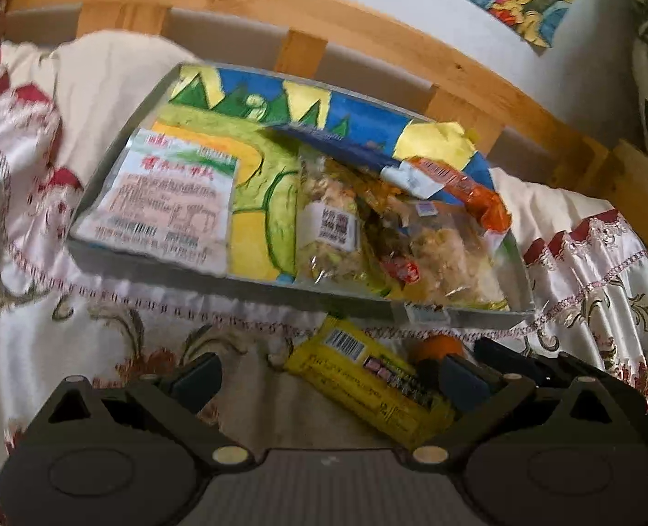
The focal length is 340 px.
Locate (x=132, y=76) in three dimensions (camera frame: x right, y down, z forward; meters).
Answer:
(-0.184, -0.181, 0.253)

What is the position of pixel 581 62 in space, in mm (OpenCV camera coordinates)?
(421, -338, 366)

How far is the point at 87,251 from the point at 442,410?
23.7cm

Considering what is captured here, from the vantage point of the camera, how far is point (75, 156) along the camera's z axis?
210 mm

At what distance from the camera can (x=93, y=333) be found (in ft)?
0.50

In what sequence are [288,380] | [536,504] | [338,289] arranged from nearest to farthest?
[536,504]
[288,380]
[338,289]

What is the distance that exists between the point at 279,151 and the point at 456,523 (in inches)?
12.14

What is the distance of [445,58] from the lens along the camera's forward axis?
328 millimetres

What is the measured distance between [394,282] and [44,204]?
0.836 ft

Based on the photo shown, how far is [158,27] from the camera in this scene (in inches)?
10.83

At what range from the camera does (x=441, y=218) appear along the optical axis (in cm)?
26.5

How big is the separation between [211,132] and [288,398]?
0.24 metres

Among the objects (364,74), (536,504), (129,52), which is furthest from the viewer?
(364,74)

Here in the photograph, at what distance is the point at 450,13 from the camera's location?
34.1cm

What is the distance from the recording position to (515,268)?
273 millimetres

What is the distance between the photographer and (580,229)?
0.32 m

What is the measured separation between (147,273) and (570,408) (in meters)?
0.21

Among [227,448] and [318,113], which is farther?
[318,113]

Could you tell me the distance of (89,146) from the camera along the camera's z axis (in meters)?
0.22

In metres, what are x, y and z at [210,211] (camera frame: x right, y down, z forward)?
(-0.077, -0.035, 0.222)

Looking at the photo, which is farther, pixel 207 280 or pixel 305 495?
pixel 207 280

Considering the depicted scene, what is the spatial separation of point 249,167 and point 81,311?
18.1 centimetres

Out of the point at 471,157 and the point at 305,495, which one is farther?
the point at 471,157
